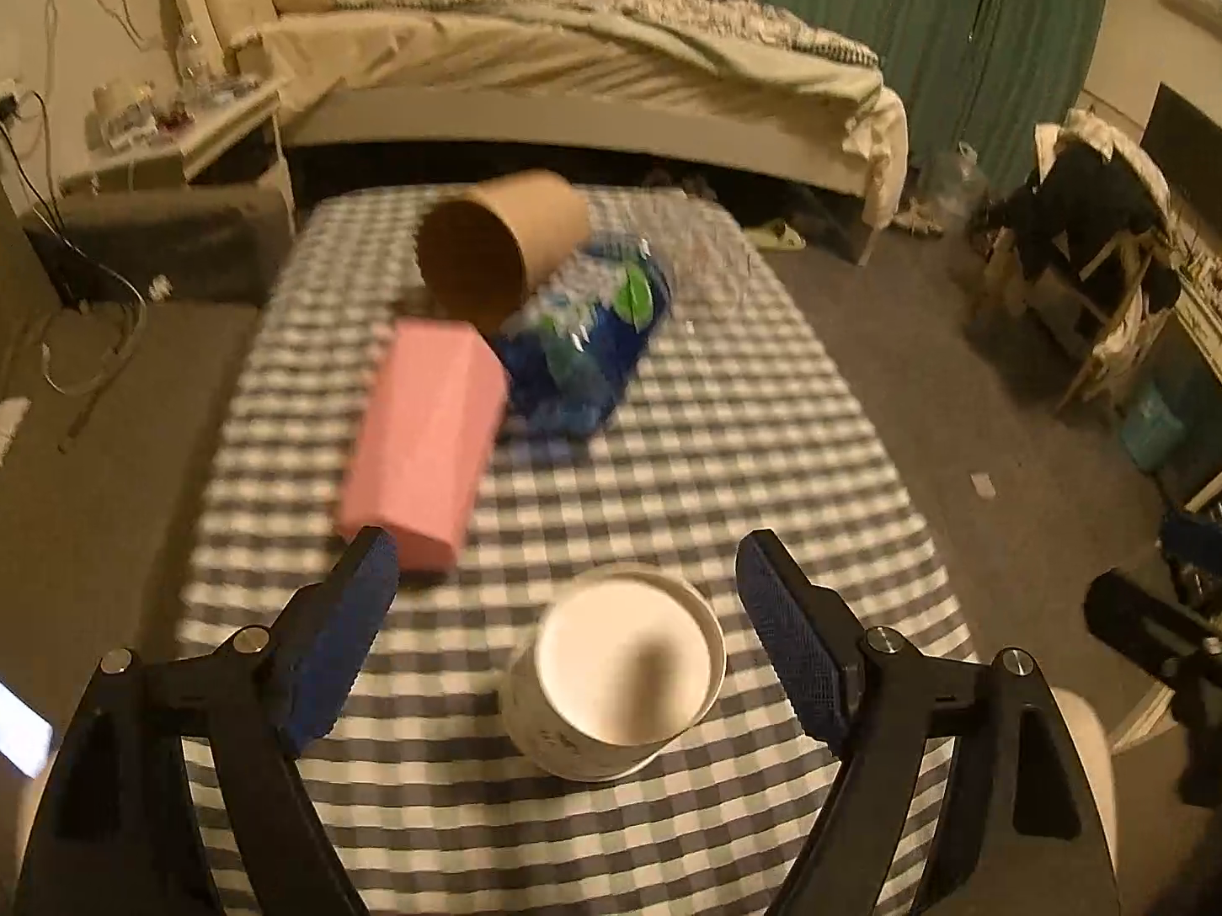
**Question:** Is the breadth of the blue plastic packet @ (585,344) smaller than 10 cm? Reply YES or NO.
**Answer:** YES

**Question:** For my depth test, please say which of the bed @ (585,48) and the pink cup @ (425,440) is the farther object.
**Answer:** the bed

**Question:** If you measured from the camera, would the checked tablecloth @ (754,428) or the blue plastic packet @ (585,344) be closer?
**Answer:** the blue plastic packet

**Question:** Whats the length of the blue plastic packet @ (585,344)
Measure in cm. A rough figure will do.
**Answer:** ~12 cm

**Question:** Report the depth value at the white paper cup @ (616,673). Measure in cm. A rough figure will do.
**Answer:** ~13 cm

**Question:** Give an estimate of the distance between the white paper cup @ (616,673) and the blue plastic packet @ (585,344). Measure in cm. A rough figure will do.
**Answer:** ~14 cm

